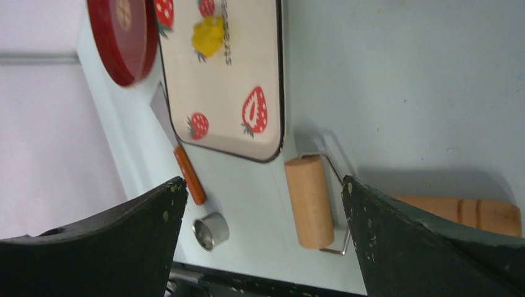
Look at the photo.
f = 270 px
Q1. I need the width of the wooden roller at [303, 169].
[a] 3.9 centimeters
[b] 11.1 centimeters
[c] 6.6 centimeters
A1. [a]

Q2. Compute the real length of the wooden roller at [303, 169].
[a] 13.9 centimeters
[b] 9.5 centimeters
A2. [b]

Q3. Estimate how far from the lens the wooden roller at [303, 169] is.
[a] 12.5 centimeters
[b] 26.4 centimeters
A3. [b]

